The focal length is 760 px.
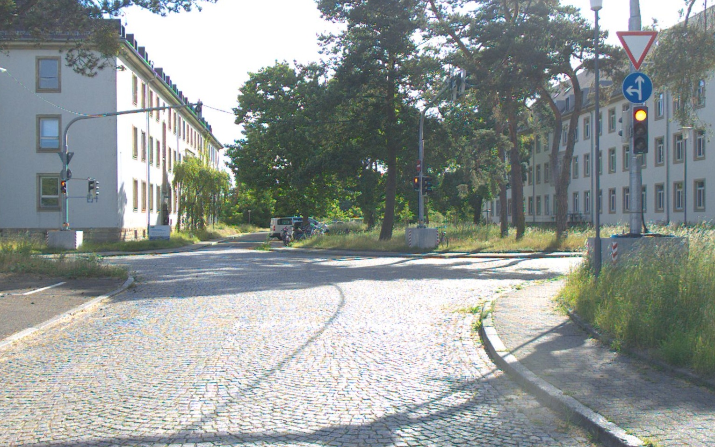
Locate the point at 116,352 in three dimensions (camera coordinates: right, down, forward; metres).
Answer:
(-2.93, 1.49, 9.06)

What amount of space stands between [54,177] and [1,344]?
128 ft

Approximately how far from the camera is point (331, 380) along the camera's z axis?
7474 millimetres

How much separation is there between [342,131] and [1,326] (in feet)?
111

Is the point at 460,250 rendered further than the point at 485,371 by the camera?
Yes

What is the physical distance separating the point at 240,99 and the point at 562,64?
2809cm

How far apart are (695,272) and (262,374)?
521 centimetres

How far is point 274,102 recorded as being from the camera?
5578 cm

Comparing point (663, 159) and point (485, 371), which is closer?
point (485, 371)

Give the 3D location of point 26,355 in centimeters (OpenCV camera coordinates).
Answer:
(-413, 157, 929)

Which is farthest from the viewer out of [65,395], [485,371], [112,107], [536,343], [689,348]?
[112,107]

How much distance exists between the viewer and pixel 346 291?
16352 mm

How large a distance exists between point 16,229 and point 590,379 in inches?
1779

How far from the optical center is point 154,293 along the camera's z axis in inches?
644

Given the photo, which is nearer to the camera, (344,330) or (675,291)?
(675,291)

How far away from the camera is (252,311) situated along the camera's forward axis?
12731mm

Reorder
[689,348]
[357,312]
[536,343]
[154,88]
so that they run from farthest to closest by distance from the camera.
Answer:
[154,88]
[357,312]
[536,343]
[689,348]

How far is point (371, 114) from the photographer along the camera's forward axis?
142ft

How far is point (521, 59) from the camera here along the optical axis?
33.7 meters

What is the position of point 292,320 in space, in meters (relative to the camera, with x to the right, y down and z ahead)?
(-1.01, 1.42, 11.54)

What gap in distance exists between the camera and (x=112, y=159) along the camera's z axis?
152 ft

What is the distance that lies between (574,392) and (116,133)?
143 feet

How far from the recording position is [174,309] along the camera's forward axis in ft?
43.4
